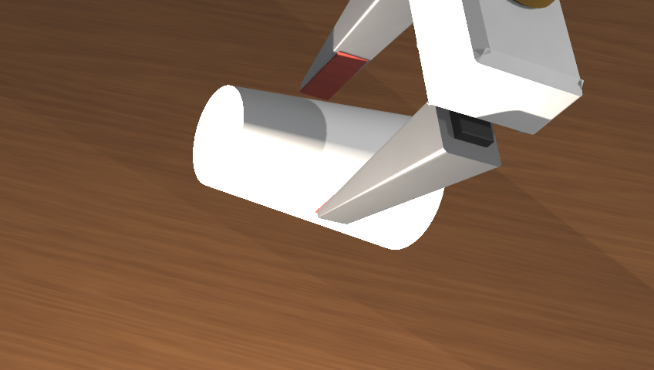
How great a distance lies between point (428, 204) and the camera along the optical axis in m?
0.679

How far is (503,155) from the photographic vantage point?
1268mm

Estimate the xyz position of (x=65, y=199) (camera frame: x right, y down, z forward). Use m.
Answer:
(-0.241, 0.013, 1.234)

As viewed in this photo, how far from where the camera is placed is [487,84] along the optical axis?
54.8cm

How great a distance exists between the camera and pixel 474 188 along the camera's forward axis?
123.2cm

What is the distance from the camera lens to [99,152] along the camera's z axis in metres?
1.285

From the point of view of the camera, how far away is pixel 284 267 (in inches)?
45.56

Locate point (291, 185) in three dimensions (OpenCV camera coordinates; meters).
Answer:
(-0.017, 0.000, 0.650)

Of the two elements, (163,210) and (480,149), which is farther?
(163,210)

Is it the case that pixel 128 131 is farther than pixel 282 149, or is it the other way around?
pixel 128 131

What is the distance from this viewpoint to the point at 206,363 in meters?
1.075

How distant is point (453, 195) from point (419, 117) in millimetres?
646

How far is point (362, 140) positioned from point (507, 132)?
651 millimetres

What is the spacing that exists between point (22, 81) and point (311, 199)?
0.790 metres

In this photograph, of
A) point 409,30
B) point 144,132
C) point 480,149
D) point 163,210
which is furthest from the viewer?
point 409,30

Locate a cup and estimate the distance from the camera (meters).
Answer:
(301, 158), 0.646 meters

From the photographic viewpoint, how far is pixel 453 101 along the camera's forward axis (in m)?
0.556

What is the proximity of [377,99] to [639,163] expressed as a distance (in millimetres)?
266
